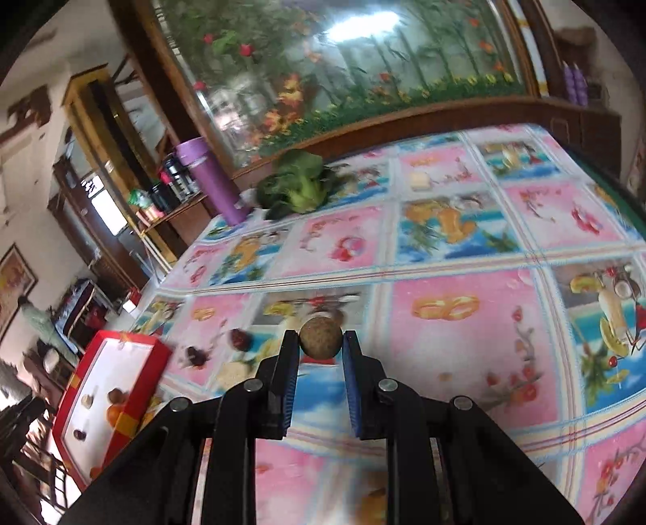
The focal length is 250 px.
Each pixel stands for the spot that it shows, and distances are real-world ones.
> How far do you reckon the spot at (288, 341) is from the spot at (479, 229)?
They're about 21.7 centimeters apart.
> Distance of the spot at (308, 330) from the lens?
Its depth is about 11.8 centimeters.
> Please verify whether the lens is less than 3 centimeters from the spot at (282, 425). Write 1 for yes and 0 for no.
0
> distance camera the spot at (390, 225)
Its depth is about 28.0 centimeters.
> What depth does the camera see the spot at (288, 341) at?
10.7 centimeters, roughly.
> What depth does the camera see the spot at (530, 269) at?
Roughly 15.3 centimeters from the viewpoint.
